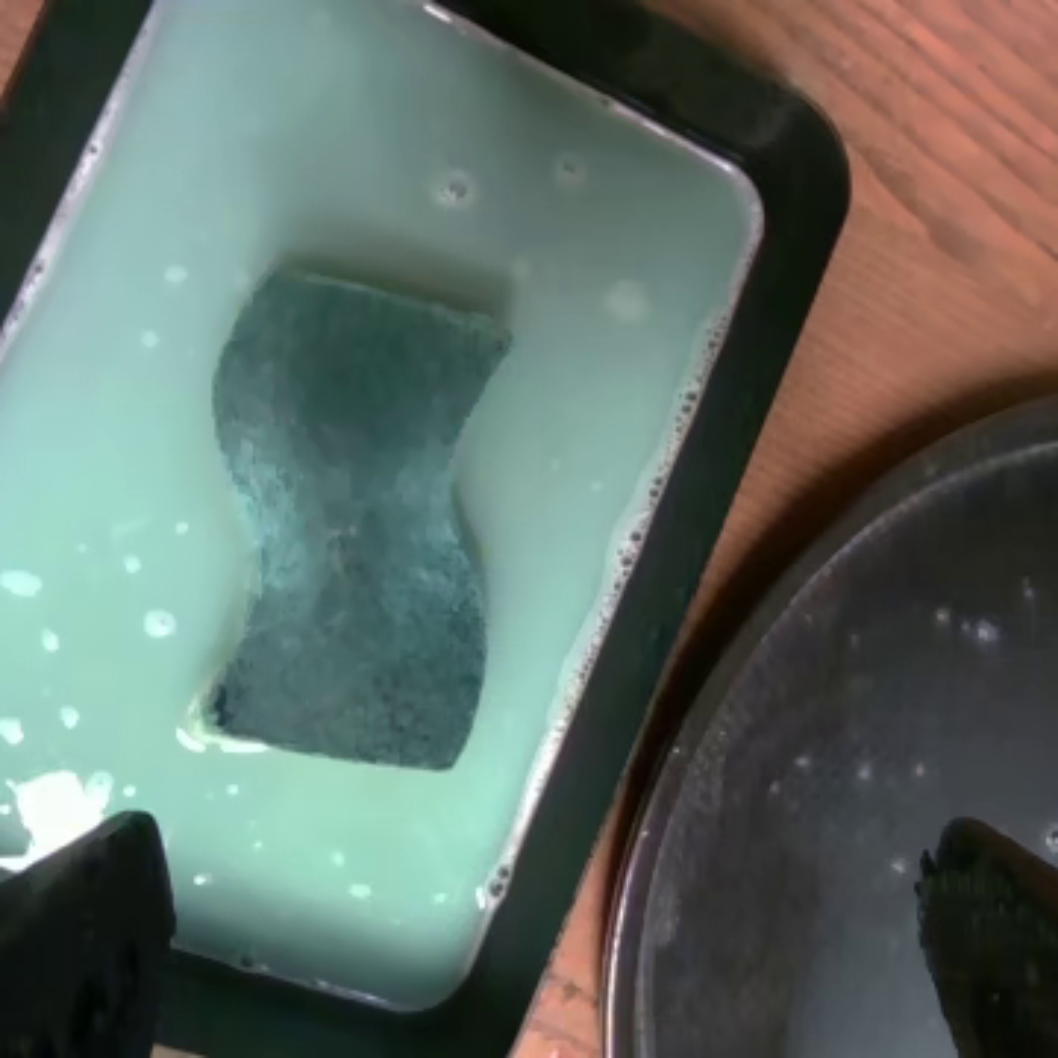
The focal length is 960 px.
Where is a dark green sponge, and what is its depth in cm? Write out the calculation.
Position in the image: (351, 512)
Edges: (331, 756), (365, 290)
Span in pixels = √((365 - 331)² + (756 - 290)²) = 467 px
Real span ≈ 11.1 cm
Depth = focal length · real span / span in pixels = 960 · 11.1 / 467 = 22.8 cm
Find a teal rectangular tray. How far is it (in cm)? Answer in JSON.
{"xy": [774, 239], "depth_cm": 27.4}
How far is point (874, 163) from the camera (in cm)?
29.2
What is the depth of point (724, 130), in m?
0.261
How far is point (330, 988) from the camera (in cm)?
25.7
